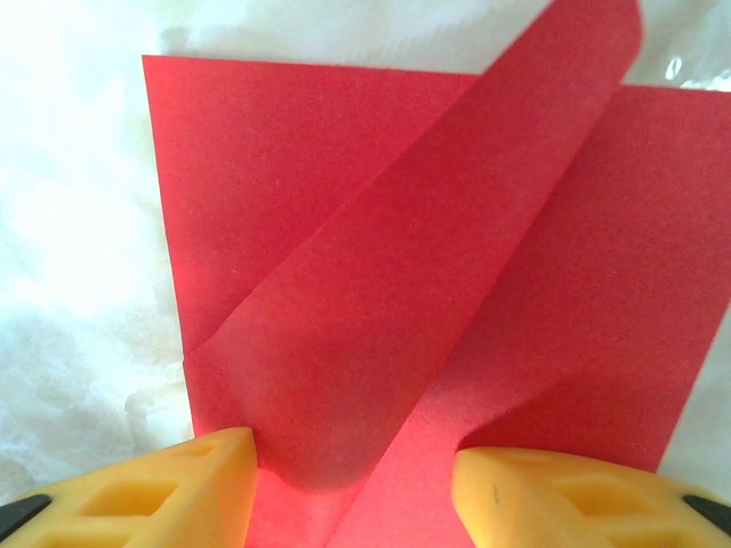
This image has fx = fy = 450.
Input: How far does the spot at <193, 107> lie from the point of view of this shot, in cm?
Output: Depth: 7 cm.
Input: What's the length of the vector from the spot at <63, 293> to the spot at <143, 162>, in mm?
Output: Around 43 mm, point to point.
